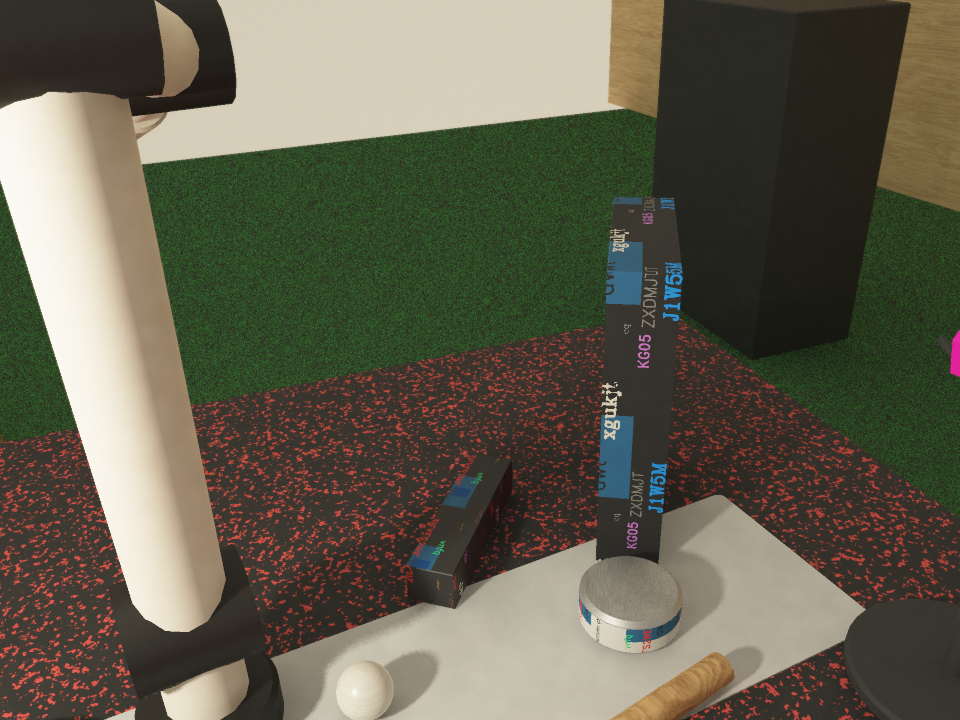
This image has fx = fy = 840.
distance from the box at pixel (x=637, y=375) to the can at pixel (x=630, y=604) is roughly 18.6 centimetres
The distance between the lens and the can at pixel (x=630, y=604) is 68.4 centimetres.
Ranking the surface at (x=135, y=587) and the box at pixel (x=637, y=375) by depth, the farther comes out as the box at pixel (x=637, y=375).
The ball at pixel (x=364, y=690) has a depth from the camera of 61.4 centimetres.
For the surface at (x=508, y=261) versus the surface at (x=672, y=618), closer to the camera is the surface at (x=672, y=618).
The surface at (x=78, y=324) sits 40.4 centimetres from the camera.
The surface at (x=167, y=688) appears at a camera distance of 57.0 centimetres.
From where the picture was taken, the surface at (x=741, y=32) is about 214.6 centimetres away.
